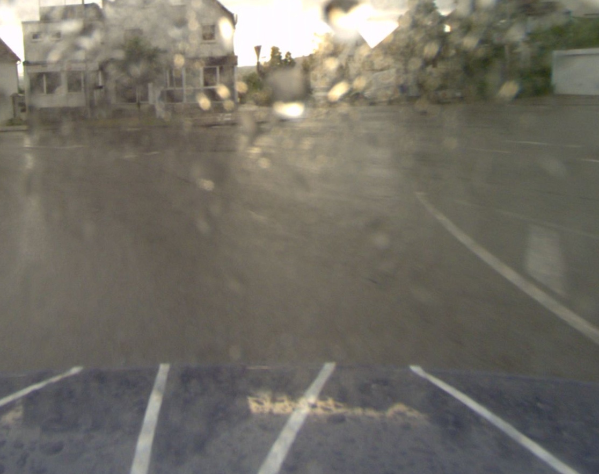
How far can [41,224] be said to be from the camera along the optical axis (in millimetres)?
6891

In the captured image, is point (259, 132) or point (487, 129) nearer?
point (487, 129)

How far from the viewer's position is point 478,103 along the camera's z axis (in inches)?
1186

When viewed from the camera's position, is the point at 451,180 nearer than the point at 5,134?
Yes

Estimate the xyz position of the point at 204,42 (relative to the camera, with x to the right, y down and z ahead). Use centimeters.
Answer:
(-638, -1290, 3126)

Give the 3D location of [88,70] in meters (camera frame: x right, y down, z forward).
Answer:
(-12.72, -9.72, 26.55)

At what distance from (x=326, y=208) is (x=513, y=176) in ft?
12.0

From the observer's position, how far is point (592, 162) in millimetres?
10498

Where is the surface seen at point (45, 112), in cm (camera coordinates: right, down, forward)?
(-1735, -798, 2976)

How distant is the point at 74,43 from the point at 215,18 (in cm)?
983

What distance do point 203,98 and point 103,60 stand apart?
7.45 m

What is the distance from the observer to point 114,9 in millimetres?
29563

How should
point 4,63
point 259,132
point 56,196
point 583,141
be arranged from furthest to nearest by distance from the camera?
point 4,63 → point 259,132 → point 583,141 → point 56,196

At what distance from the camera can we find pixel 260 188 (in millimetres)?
8835

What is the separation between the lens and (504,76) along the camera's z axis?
31251 millimetres

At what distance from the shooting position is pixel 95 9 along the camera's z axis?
29.1 m

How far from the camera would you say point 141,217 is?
7085 mm

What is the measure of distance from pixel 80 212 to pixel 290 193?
11.4 feet

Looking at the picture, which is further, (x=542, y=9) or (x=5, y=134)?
(x=542, y=9)

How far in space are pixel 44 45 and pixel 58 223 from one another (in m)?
28.4

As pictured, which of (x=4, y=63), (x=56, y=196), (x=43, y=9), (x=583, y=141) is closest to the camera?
(x=56, y=196)

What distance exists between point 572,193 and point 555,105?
852 inches

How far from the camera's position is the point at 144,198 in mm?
8353
